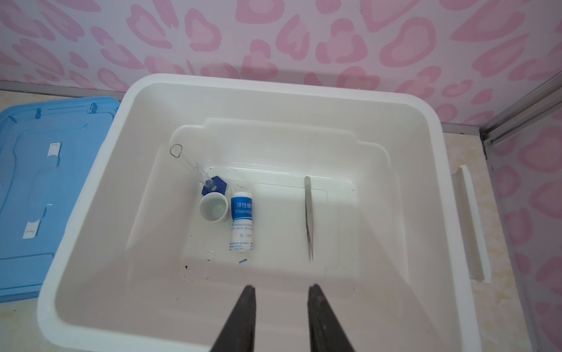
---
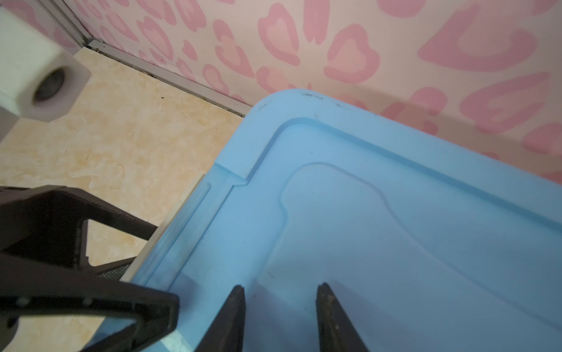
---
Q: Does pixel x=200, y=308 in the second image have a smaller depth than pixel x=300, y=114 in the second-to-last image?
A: yes
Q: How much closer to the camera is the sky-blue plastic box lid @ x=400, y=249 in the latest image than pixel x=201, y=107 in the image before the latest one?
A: 150 mm
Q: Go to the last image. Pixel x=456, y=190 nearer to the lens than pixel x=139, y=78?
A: yes
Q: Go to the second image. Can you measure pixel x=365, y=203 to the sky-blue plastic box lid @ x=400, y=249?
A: 26 mm
